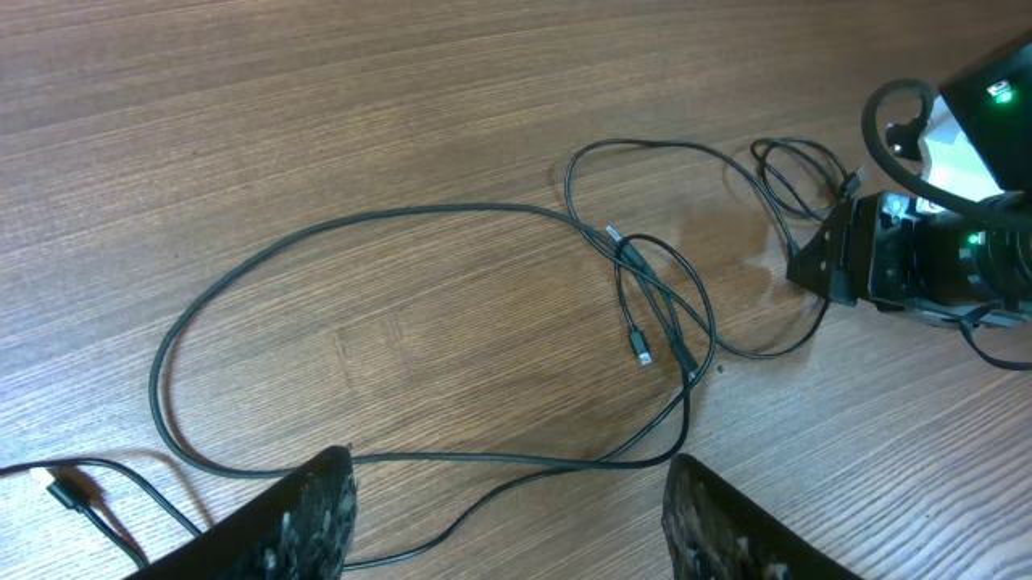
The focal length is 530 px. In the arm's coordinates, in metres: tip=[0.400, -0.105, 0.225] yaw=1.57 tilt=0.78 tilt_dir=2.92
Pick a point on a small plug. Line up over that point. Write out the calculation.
Small plug: pixel (66, 490)
Where the gripper would land: (437, 460)
Offset right in the picture ≈ -0.187 m
Offset up in the picture ≈ -0.016 m
Picture right, in the arm's axes = (cos(yaw), sin(yaw)) = (cos(1.57), sin(1.57)) = (0.001, 1.000)
Picture up, in the arm's axes = (-sin(yaw), cos(yaw)) = (-1.000, 0.001)
Move = offset right · picture right + offset up · picture up = -0.187 · (0.001, 1.000) + (-0.016) · (-1.000, 0.001) = (0.016, -0.187) m
New position = tip + move = (0.400, -0.105) + (0.016, -0.187) = (0.416, -0.292) m
Distance to move = √(0.016² + (-0.187)²) = 0.188 m
Lined up to begin with (within 0.02 m)? 0.188 ≥ 0.02, so no
